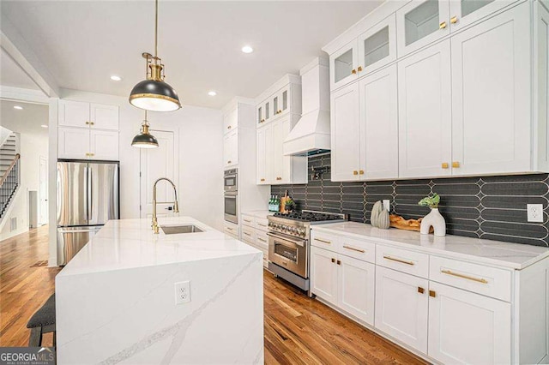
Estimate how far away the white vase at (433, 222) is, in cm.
225.8
